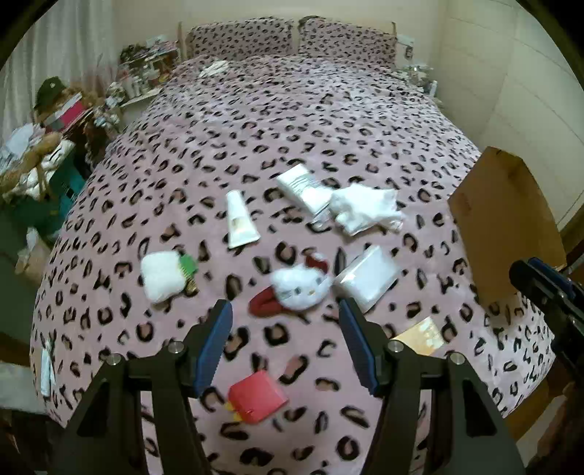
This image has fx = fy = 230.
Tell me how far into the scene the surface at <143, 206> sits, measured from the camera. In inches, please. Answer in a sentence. The distance from the camera to the surface at <143, 206> is 14.7 in.
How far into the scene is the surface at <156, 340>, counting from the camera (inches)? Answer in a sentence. The surface at <156, 340> is at a depth of 10.3 in.
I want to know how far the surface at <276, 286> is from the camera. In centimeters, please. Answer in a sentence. The camera is separated from the surface at <276, 286> by 27.1 cm.
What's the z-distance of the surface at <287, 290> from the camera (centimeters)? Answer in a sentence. The surface at <287, 290> sits 26.6 cm from the camera.
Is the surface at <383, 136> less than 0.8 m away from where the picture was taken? Yes.
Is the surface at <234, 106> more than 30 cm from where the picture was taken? Yes.
